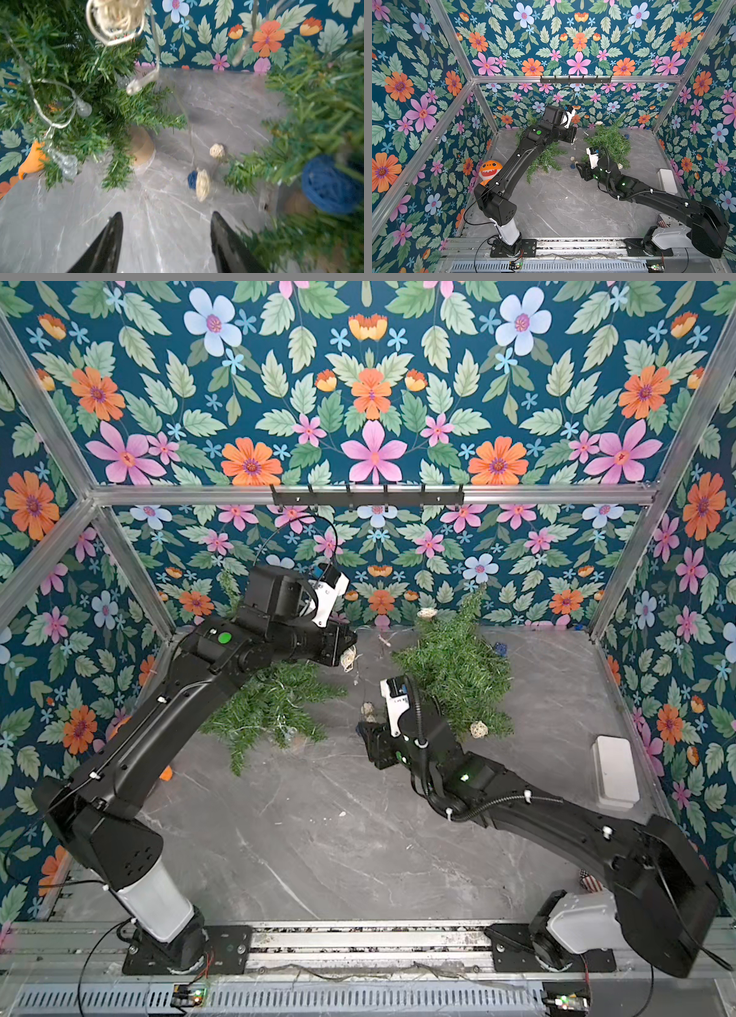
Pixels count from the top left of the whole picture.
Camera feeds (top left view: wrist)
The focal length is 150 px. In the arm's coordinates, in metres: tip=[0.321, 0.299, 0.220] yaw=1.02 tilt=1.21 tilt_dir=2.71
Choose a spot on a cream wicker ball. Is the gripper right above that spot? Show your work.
Cream wicker ball: pixel (217, 151)
Going straight down, the gripper lands at: (202, 256)
Error right in the image ~ 0.062 m
Error up in the image ~ 0.173 m
Image right, in the arm's axes = (cos(yaw), sin(yaw)) = (cos(1.02), sin(1.02)) = (0.523, 0.852)
Image up, in the arm's axes = (-sin(yaw), cos(yaw)) = (-0.852, 0.523)
Move = error right * image right + error up * image up = 0.062 * (0.523, 0.852) + 0.173 * (-0.852, 0.523) = (-0.115, 0.143) m
Goal = tip + move = (0.321, 0.299) + (-0.115, 0.143) = (0.206, 0.442) m
Distance to move = sqrt((-0.115)**2 + 0.143**2) = 0.184 m
Lined up (within 0.02 m)? 0.184 >= 0.02, so no
